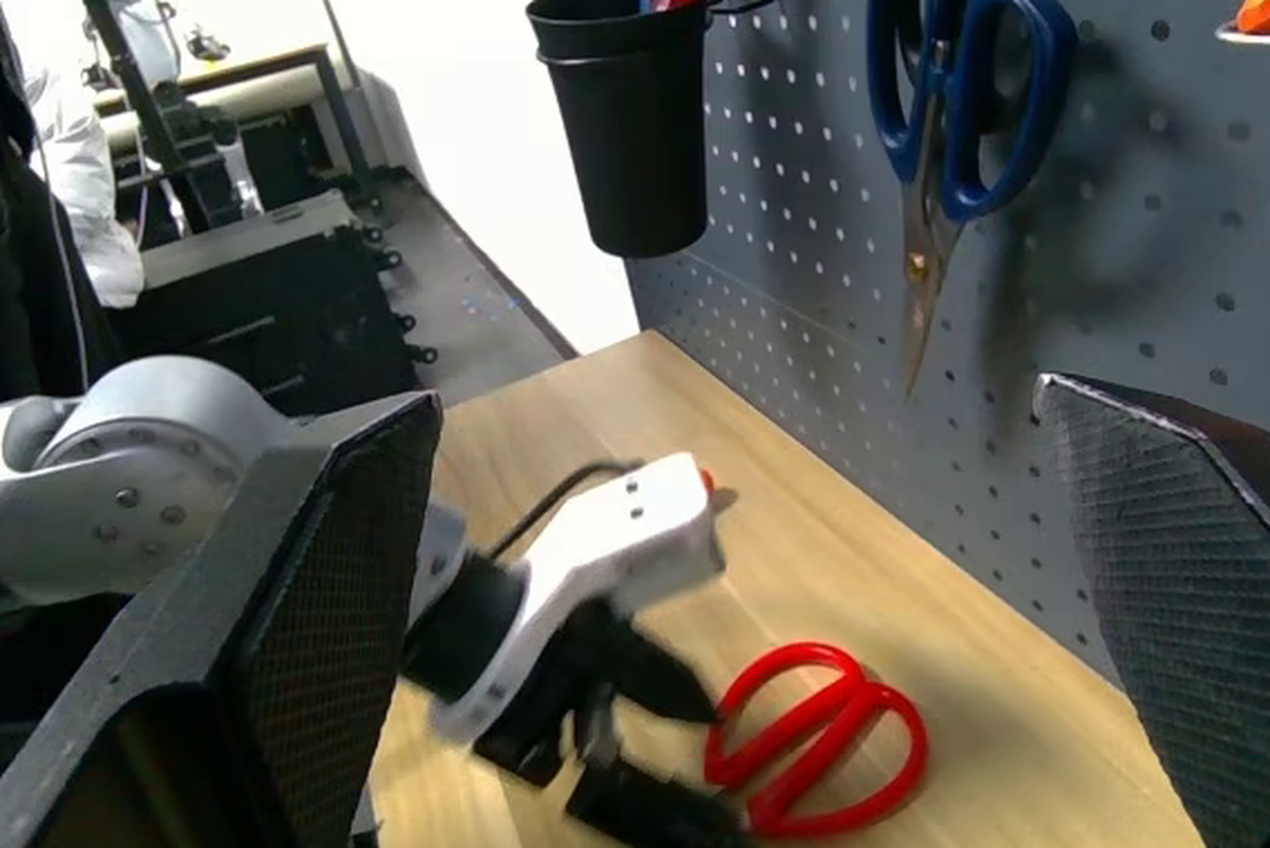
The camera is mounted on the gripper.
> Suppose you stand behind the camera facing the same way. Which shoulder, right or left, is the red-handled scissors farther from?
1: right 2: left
2: left
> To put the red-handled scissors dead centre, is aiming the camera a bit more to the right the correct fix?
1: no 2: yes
2: yes
